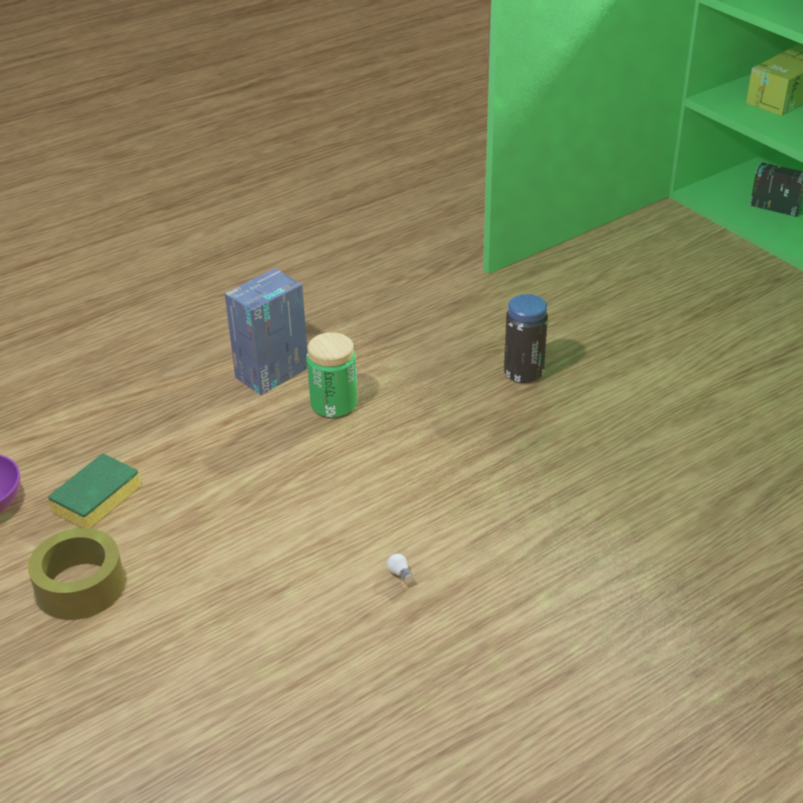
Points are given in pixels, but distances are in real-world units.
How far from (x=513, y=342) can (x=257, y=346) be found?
14.54 inches

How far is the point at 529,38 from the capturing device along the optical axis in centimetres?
184.2

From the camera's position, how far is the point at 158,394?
1.82 metres

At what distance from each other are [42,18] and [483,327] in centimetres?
165.2

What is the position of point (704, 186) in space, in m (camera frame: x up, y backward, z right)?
(0.393, -2.253, 0.555)

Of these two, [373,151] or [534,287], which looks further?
[373,151]

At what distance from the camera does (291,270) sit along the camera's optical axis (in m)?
2.08

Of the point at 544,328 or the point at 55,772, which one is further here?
the point at 544,328

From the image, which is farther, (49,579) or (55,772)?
(49,579)

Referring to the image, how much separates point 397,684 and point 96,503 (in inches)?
18.80

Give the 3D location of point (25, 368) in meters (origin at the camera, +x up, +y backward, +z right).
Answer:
(0.050, -1.874, -0.573)

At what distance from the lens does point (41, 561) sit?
4.888 feet

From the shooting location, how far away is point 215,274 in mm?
2074

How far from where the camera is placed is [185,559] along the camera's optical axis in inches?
61.25

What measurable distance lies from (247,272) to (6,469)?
1.933 ft

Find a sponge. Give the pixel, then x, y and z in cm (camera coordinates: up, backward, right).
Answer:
(94, 491), at (-11.7, -161.5, -40.3)

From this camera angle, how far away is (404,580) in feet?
4.94

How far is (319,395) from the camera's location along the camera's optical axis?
1.75 metres
